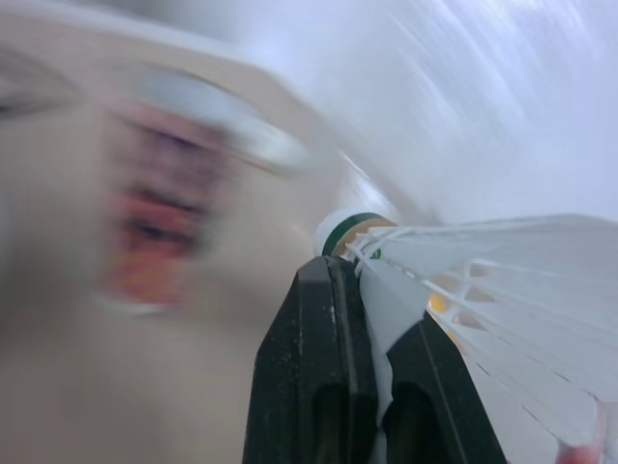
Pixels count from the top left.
Checking: how far is point x=277, y=366 from my camera right now?
A. 6 centimetres
B. 4 centimetres
C. 3 centimetres
D. 9 centimetres
Answer: A.
Tell me how far into the scene point x=320, y=284 sits, measured from the camera.
A. 2 centimetres
B. 3 centimetres
C. 16 centimetres
D. 7 centimetres
Answer: D.
Give me the depth of point x=424, y=389.
A. 12 centimetres
B. 3 centimetres
C. 25 centimetres
D. 6 centimetres
Answer: D.
How far is point x=337, y=344 from where the picture was taken?
A. 10 centimetres
B. 2 centimetres
C. 4 centimetres
D. 6 centimetres
Answer: D.
i need the depth for point x=376, y=324
A. 24 centimetres
B. 7 centimetres
C. 13 centimetres
Answer: B.
Depth estimate for point x=289, y=326, please.
A. 2 centimetres
B. 4 centimetres
C. 1 centimetre
D. 7 centimetres
Answer: D.
